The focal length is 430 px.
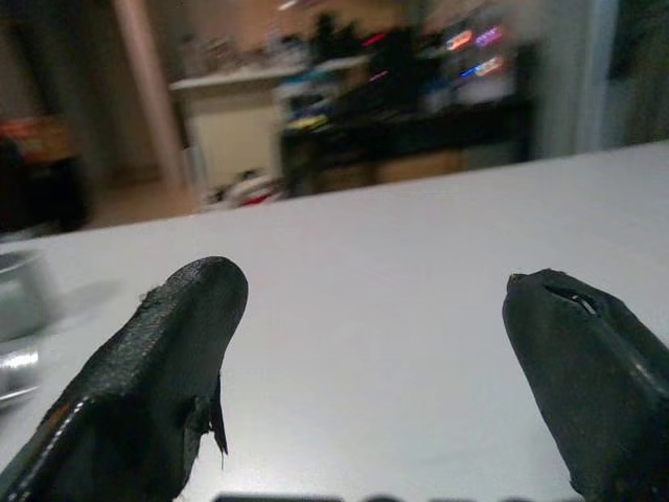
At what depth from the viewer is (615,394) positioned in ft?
0.221

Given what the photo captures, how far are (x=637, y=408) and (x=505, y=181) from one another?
0.913 metres

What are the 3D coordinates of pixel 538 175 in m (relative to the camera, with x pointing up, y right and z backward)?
(0.171, 0.437, -0.916)

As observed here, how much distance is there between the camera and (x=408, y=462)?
25.9 centimetres

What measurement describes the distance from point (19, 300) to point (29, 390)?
0.111 meters

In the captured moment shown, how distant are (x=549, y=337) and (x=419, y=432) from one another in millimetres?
221

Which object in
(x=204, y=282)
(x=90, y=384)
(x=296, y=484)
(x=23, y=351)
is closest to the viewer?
(x=90, y=384)

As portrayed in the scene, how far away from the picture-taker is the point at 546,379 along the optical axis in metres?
0.084

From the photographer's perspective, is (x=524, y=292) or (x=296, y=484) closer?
(x=524, y=292)

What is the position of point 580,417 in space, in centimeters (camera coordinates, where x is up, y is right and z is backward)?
(-2.9, 4.3, -7.5)

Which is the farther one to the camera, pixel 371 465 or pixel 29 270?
pixel 29 270

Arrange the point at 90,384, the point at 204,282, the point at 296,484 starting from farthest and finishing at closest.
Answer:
the point at 296,484
the point at 204,282
the point at 90,384

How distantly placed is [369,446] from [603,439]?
8.86 inches

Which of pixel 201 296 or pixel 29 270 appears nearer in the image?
pixel 201 296

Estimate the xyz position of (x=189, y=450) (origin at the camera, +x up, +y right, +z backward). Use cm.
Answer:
(-3.2, -2.4, -7.0)

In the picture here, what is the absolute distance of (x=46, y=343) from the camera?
42.5 centimetres

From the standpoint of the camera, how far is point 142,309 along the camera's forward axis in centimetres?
7.4

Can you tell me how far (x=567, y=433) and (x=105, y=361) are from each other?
8.0cm

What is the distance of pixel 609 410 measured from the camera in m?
0.068

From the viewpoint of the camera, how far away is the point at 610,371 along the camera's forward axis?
68 mm

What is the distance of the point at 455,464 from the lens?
0.253 meters

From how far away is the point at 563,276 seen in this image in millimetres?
84
